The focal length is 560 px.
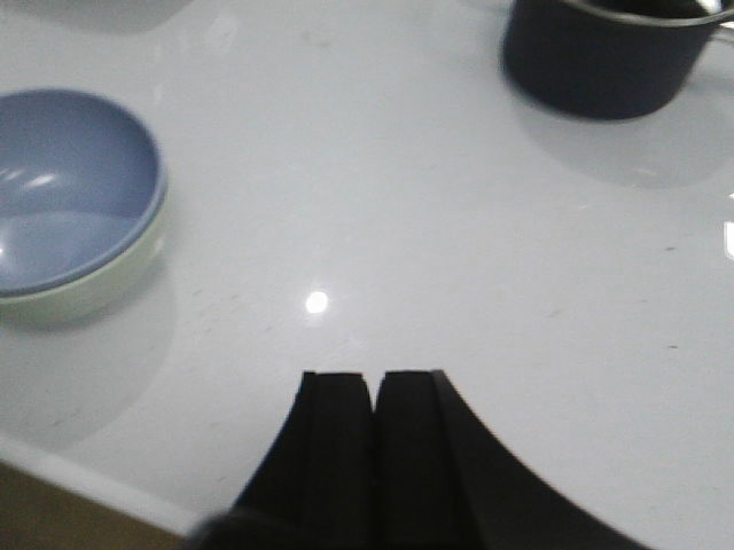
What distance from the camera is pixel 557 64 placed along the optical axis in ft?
1.482

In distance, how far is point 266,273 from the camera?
0.360 m

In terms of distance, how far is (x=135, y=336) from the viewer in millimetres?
328

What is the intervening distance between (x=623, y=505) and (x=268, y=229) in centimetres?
26.0

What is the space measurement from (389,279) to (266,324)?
83 millimetres

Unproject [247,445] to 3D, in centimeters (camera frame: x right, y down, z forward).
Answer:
(-6.0, 9.4, 29.1)

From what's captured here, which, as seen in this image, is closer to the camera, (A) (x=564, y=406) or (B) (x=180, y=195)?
(A) (x=564, y=406)

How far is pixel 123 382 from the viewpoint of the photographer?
0.310 m

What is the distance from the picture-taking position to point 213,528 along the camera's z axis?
0.070 meters

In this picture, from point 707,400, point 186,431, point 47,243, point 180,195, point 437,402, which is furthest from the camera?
point 180,195

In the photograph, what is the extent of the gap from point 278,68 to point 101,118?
0.644ft

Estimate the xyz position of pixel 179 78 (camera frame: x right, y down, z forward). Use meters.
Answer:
(-0.157, -0.156, 0.485)

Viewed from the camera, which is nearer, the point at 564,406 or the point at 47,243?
the point at 564,406

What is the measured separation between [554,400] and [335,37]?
38.6 centimetres

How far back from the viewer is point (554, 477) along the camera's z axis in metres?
0.288

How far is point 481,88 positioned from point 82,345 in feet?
1.216

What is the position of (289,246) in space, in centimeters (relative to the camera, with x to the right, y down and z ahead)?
(-4.9, -1.0, 37.4)

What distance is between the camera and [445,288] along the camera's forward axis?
0.359 metres

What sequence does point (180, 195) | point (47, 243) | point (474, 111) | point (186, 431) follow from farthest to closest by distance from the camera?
point (474, 111)
point (180, 195)
point (47, 243)
point (186, 431)

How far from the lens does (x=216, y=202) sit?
396mm

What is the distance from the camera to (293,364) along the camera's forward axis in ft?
1.052

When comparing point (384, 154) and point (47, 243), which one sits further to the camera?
point (384, 154)

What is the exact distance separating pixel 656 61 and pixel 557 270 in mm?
192
